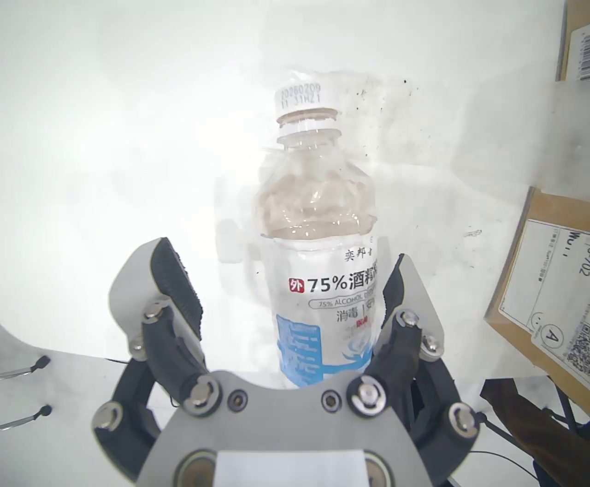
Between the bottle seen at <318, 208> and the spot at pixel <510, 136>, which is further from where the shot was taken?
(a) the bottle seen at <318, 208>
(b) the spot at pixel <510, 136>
b
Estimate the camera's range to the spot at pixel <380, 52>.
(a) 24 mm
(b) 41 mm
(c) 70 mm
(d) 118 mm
d
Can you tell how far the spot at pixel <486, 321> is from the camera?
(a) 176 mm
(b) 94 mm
a
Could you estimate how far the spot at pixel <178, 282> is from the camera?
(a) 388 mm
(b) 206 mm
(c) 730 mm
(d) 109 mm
d
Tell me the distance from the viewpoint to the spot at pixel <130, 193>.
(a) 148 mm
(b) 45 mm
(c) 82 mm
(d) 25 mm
a
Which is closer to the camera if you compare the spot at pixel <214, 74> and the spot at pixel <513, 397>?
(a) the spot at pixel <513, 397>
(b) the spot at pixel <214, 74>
b
